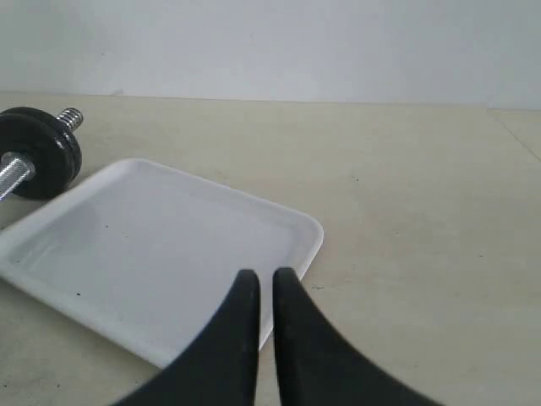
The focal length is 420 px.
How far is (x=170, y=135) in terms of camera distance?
55.8 cm

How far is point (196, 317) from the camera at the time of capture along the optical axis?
0.314m

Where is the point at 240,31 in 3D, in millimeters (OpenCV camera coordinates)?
(-41, -220, 601)

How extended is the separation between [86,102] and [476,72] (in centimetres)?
59.0

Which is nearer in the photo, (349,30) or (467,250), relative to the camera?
(467,250)

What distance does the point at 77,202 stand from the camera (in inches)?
16.82

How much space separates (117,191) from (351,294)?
265 millimetres

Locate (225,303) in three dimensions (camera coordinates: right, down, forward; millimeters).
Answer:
(-10, 27, 97)

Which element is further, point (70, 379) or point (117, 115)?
point (117, 115)

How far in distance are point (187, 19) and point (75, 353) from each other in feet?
1.523

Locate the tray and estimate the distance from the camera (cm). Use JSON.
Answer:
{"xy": [153, 245], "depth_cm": 37.8}

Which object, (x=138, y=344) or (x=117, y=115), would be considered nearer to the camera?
(x=138, y=344)

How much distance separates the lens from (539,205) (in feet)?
1.471

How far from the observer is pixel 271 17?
58.8 centimetres

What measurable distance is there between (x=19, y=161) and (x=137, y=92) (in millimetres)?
296

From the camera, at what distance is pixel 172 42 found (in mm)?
613

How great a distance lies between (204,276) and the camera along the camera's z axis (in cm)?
34.9

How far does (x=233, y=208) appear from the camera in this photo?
42.7 cm
